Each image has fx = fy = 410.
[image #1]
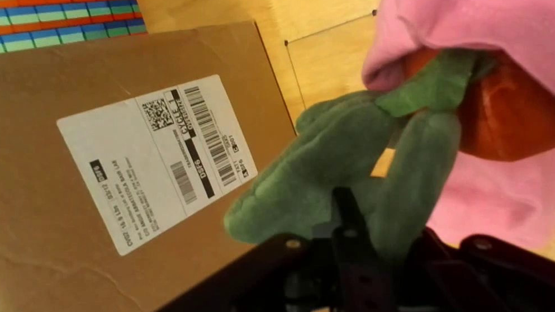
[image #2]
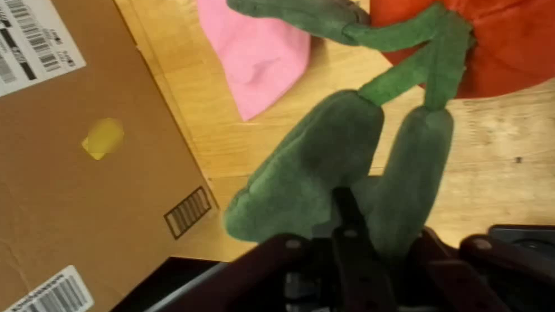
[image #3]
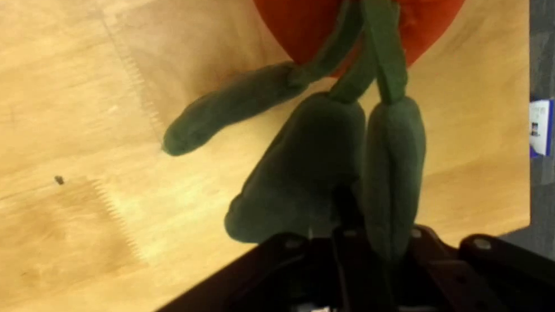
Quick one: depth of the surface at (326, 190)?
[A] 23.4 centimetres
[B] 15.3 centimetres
[B] 15.3 centimetres
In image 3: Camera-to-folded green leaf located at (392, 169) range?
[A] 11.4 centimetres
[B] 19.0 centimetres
[A] 11.4 centimetres
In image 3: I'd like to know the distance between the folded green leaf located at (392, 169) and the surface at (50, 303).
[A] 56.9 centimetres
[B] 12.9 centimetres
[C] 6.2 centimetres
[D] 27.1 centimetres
[D] 27.1 centimetres
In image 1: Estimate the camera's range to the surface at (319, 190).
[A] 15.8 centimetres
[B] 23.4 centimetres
[A] 15.8 centimetres
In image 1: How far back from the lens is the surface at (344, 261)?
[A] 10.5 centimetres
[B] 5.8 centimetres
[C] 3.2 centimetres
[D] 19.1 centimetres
[A] 10.5 centimetres
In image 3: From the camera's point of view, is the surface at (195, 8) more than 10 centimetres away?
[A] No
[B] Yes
[B] Yes
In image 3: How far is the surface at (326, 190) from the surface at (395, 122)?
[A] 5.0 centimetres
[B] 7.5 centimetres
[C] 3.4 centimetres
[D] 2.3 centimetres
[A] 5.0 centimetres
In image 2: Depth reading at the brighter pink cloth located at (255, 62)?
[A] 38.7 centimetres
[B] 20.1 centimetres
[A] 38.7 centimetres
